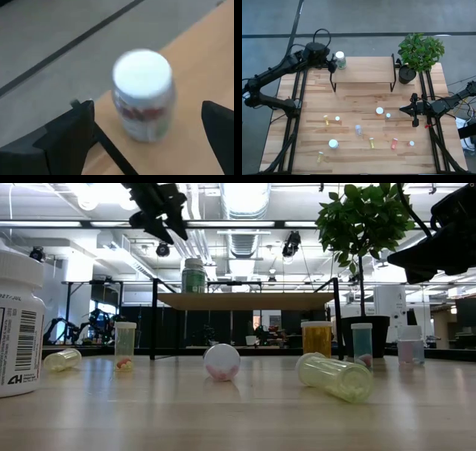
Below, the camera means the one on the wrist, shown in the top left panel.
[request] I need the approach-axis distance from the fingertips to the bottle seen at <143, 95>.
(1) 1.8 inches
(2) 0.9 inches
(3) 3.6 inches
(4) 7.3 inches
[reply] (1)
